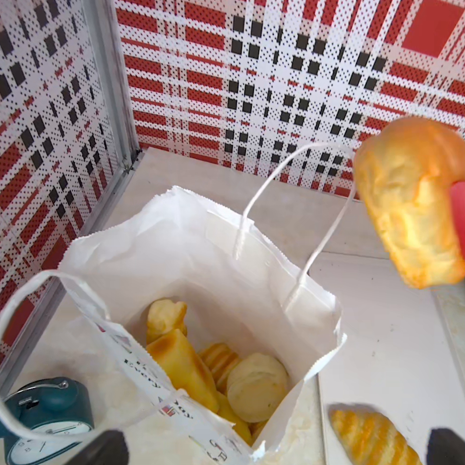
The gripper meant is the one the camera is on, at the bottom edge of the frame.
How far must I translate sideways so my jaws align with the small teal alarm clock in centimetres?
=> 24.3 centimetres left
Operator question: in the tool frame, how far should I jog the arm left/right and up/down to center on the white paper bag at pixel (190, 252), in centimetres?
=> 9.6 centimetres left, then 6.1 centimetres down
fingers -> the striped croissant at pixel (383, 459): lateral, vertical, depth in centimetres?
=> 14.5 centimetres right, then 31.2 centimetres down, then 20.2 centimetres forward
